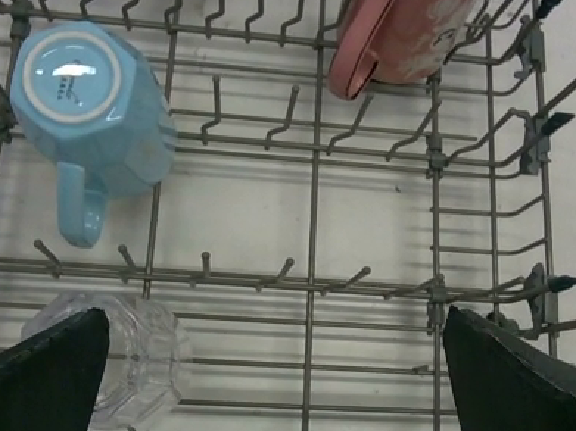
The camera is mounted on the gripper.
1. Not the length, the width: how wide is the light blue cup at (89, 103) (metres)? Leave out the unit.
0.072
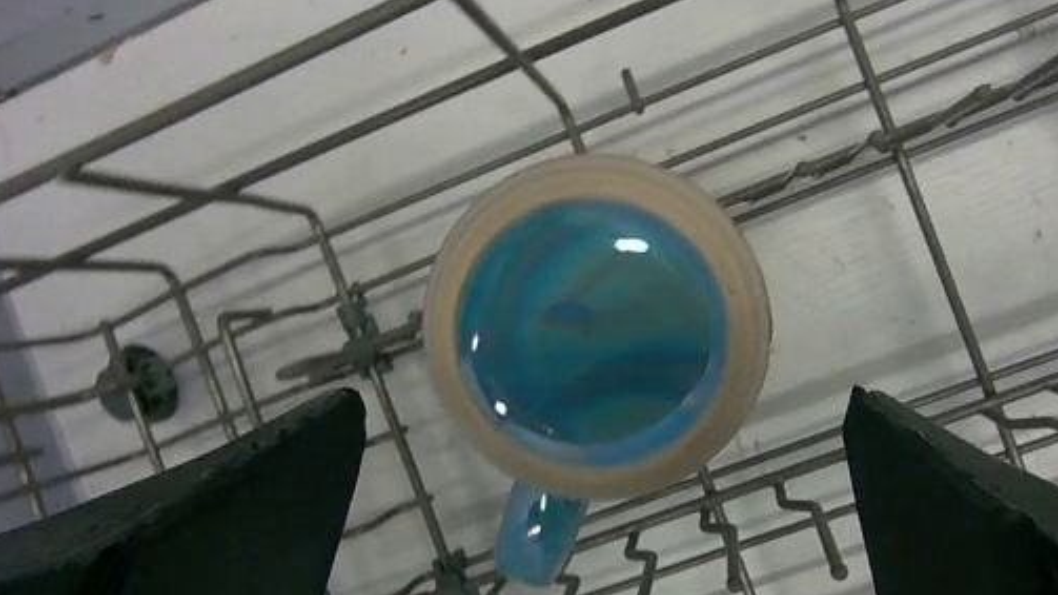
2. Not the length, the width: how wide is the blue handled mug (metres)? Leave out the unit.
0.080
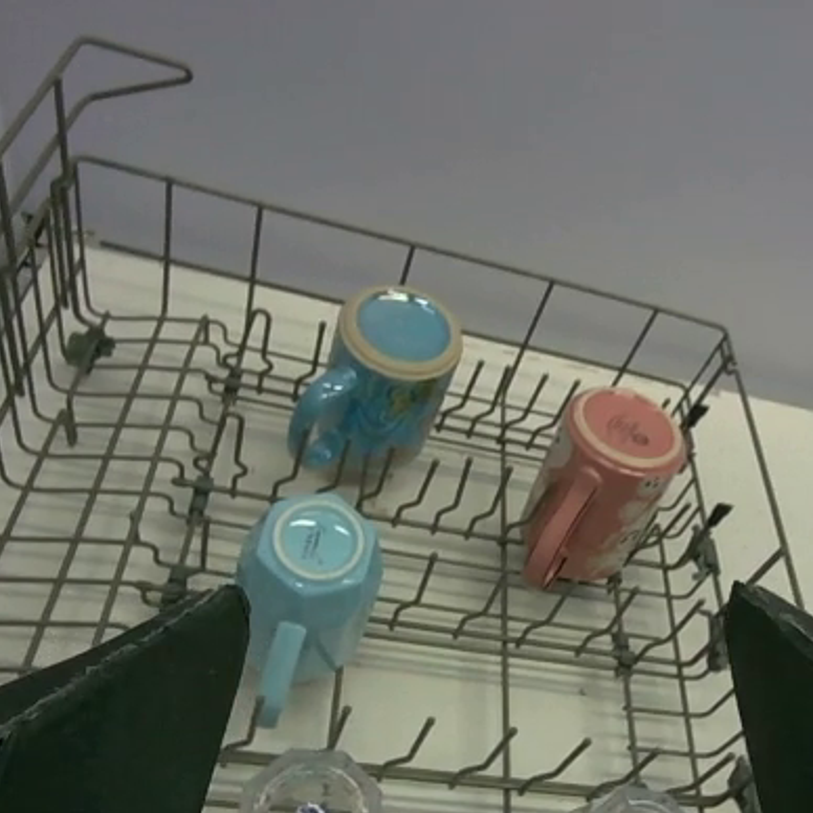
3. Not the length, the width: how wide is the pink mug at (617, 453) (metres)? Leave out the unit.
0.081
